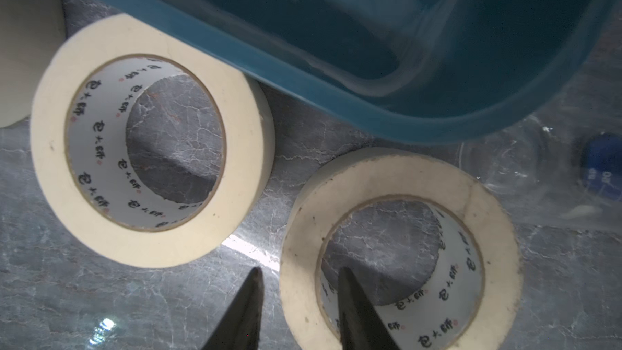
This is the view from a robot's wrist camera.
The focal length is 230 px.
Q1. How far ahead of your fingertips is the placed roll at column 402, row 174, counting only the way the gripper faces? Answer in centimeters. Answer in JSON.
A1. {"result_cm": 2.9}

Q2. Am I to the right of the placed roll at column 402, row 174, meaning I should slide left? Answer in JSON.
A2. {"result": false}

